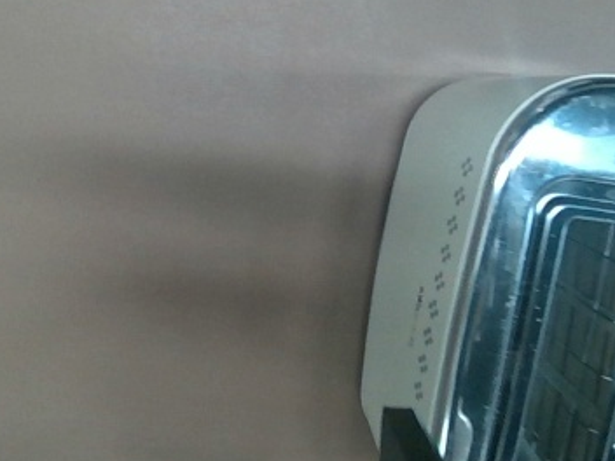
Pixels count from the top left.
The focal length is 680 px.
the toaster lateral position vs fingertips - 16.9 cm right
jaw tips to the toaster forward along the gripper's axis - 13.7 cm
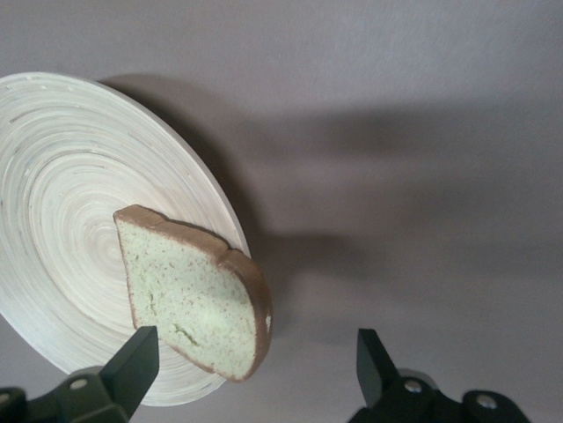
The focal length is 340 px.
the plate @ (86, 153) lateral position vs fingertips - 15.2 cm left
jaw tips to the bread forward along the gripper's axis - 8.6 cm
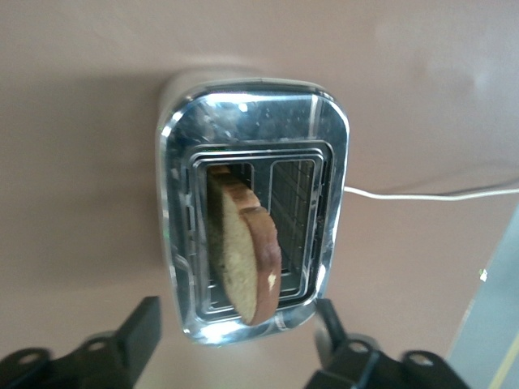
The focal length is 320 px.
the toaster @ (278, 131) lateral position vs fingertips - 2.4 cm right
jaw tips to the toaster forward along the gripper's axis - 8.2 cm
